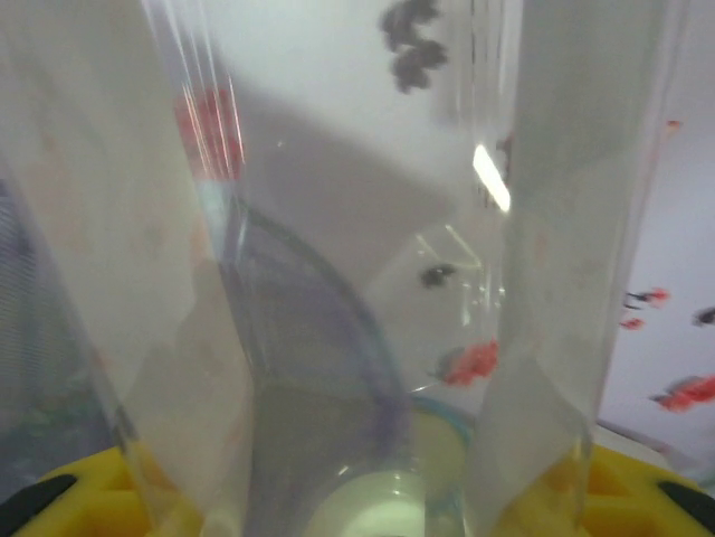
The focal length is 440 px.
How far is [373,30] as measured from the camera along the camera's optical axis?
0.301 meters

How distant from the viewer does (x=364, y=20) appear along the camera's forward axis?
0.972ft

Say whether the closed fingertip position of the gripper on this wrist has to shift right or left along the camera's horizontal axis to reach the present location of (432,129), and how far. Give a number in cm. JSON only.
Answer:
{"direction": "right", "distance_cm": 5.8}

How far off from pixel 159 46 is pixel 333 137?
0.134m

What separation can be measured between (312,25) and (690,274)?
0.450m

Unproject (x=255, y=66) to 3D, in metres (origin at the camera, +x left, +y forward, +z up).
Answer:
(0.073, 0.310, 0.143)

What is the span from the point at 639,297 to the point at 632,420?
294 mm

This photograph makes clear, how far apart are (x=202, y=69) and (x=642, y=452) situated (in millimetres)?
780

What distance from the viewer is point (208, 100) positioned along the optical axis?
31.0 cm

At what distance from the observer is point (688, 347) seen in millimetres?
545

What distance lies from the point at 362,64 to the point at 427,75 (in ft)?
0.159

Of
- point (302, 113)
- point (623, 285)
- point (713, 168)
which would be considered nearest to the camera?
point (302, 113)

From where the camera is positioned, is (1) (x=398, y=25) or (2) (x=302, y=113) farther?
(2) (x=302, y=113)

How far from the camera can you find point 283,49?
308mm

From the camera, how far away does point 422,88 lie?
12.90 inches

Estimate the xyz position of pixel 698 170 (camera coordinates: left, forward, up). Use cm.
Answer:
(-29.4, 37.4, 8.4)

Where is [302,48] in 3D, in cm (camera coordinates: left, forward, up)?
(3.9, 30.8, 15.5)

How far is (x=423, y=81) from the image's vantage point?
12.75 inches

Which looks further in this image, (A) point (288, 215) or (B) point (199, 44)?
(A) point (288, 215)

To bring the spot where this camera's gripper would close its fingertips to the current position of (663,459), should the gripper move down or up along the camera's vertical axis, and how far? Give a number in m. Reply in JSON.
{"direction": "down", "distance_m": 0.273}

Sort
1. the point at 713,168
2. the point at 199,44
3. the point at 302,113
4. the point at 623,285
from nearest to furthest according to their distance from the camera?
the point at 199,44
the point at 302,113
the point at 713,168
the point at 623,285

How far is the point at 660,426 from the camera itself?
683 millimetres

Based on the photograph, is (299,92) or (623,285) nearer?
(299,92)

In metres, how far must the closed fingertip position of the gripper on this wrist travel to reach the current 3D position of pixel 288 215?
0.281

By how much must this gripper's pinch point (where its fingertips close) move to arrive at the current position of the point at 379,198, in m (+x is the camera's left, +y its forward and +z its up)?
(-0.017, 0.265, 0.087)

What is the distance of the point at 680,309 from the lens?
1.628 feet

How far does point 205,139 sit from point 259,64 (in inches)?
2.60
